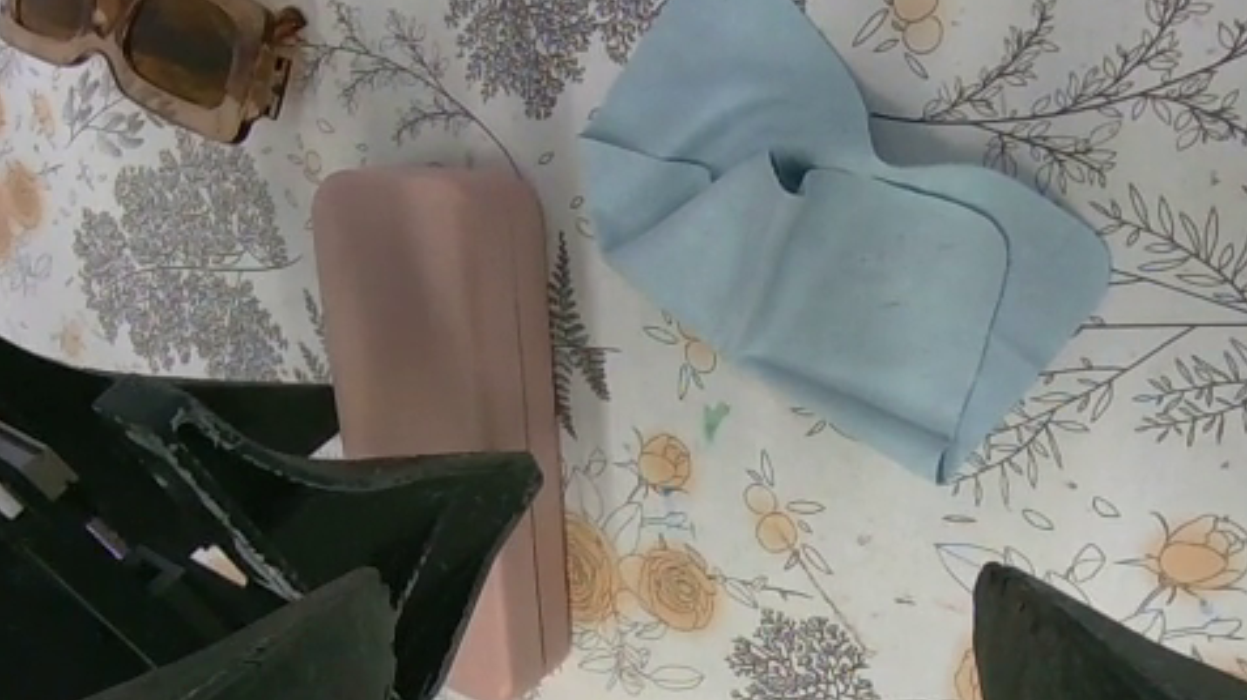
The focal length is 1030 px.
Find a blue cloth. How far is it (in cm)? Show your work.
Pixel: (850, 259)
Endpoints: (626, 70), (1027, 388)
Span in the image = sqrt((1027 - 626)**2 + (388 - 70)**2) = 512 px
Real span ~ 12.8 cm
Distance from the camera = focal length * real span / span in the image = 1030 * 12.8 / 512 = 25.8 cm
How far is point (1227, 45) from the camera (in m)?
0.188
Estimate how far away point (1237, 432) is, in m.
0.207
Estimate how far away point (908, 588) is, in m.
0.261
